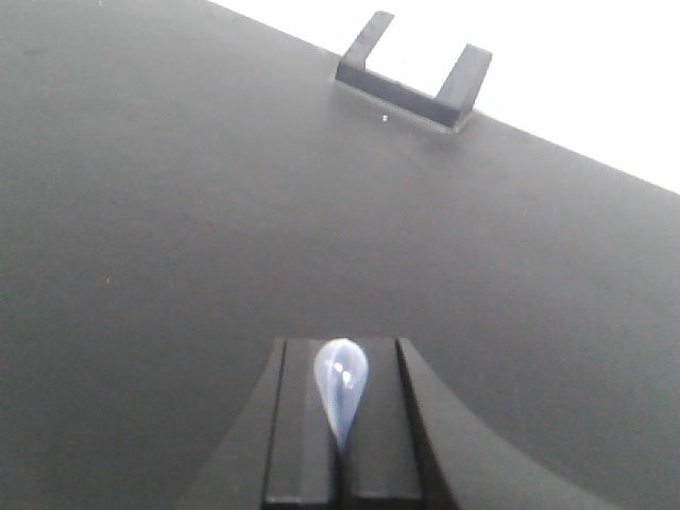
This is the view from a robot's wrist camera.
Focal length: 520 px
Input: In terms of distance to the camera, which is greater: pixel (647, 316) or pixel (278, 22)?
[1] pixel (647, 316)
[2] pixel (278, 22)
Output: 2
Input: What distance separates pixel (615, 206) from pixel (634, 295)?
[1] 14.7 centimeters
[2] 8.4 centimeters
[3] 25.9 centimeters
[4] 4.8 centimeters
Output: 1
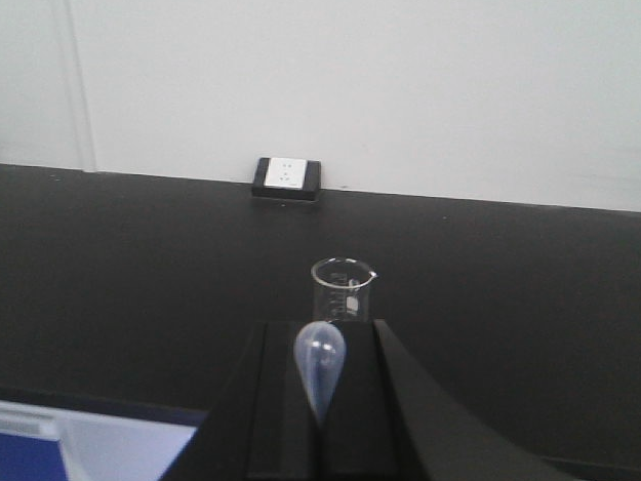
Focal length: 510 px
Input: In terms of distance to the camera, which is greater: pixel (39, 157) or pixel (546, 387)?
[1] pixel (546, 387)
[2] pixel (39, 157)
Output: 2
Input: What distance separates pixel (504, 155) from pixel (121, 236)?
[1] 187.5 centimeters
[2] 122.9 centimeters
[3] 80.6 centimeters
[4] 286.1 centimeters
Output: 3
